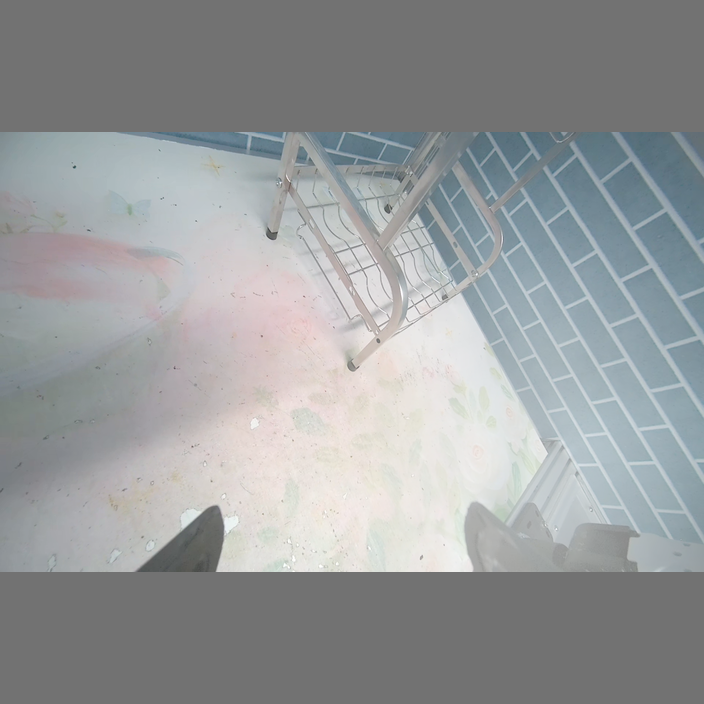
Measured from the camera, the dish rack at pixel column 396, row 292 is 249 millimeters away.
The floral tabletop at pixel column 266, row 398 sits 294 millimeters from the camera.
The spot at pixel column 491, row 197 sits 534 millimeters from the camera.
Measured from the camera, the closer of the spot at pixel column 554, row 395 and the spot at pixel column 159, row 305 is the spot at pixel column 159, row 305.
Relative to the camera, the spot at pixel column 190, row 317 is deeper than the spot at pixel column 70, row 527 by 91 millimeters.
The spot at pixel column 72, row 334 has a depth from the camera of 231 millimeters.
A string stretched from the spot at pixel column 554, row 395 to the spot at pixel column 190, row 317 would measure 711 millimeters.
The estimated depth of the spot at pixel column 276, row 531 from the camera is 256 millimeters.
